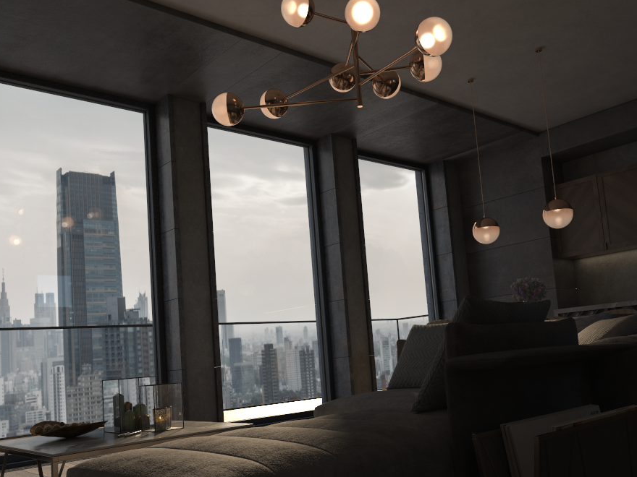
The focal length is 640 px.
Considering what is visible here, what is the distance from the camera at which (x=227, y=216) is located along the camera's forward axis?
6.26 meters

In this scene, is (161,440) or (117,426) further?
(117,426)

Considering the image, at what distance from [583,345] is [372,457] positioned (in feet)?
2.97

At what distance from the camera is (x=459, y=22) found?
4965 millimetres

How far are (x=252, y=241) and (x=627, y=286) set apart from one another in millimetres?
4237

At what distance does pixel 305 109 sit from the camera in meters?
6.30

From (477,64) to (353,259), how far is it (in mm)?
2348

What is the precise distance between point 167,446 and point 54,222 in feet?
12.0

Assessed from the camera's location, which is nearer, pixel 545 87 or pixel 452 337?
pixel 452 337

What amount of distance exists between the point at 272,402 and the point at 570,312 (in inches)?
135

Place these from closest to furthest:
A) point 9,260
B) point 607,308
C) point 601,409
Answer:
point 601,409
point 9,260
point 607,308

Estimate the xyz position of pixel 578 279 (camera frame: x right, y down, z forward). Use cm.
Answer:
(311, 49, 755)

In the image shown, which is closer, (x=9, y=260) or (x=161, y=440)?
(x=161, y=440)

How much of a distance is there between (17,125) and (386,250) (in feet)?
13.7

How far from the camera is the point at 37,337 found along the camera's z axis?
4.91 meters

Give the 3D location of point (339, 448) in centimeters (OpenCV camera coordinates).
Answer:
(6, 59, 175)

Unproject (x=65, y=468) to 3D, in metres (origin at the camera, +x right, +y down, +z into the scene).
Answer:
(-1.71, 1.55, 4.26)

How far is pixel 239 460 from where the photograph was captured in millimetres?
1617

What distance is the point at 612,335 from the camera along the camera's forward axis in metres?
2.79

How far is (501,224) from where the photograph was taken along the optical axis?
7.86 metres

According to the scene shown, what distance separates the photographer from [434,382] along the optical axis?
7.47ft

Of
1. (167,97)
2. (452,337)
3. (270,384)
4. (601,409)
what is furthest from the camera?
(270,384)

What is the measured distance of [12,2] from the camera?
14.0ft
